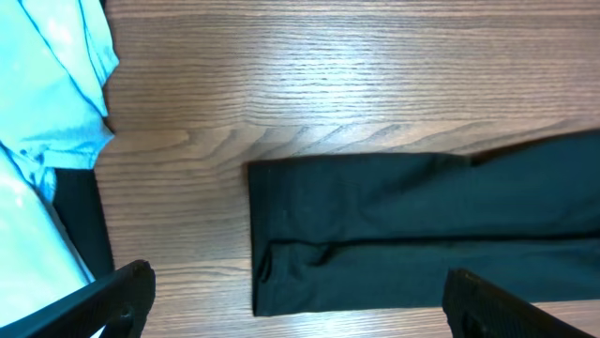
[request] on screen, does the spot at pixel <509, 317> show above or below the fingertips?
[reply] Below
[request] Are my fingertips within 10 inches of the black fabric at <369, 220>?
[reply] Yes
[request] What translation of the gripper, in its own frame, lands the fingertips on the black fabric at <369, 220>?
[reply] Right by 2.6 inches, then down by 4.0 inches, then forward by 6.8 inches
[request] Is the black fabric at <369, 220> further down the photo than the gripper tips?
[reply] No
